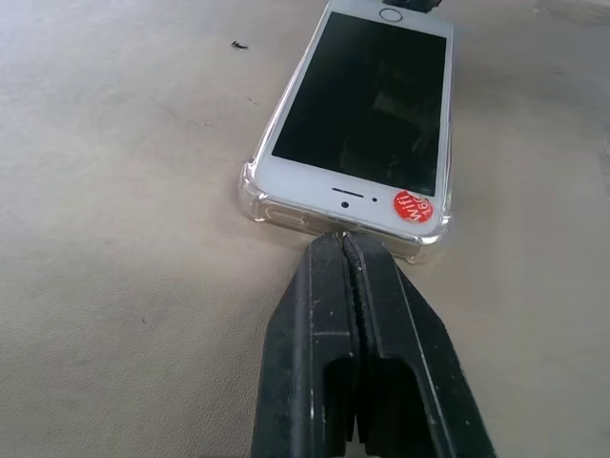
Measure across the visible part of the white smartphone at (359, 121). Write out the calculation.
Physical span ≈ 5.9 cm
Edge pixels: (280, 100), (450, 145)
Apparent span = √((450 - 280)² + (145 - 100)²) = 176 px
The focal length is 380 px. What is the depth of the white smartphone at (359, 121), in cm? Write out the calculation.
Distance = focal length × physical span / apparent span = 380 × 5.9 / 176 = 12.7 cm
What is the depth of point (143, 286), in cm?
9.4
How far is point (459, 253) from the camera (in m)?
0.108
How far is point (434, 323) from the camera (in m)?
0.064
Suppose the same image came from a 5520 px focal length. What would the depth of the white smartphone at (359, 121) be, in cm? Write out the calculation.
Distance = focal length × physical span / apparent span = 5520 × 5.9 / 176 = 185.0 cm
